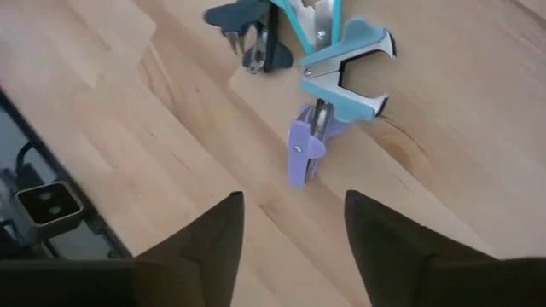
Question for the scene: gripper goes 2 cm ahead in its facing direction — is the light-blue staple remover seen at x=367, y=38 still beyond it? Reply YES or NO. YES
By how much, and which way, is the light-blue staple remover seen at x=367, y=38 off to the side of the gripper? Use centimetres. right: 3.7
How far is the light-blue staple remover seen at x=367, y=38 from the tool's pointing line, up or down, in the wrist camera image? Use centimetres. up: 6.2
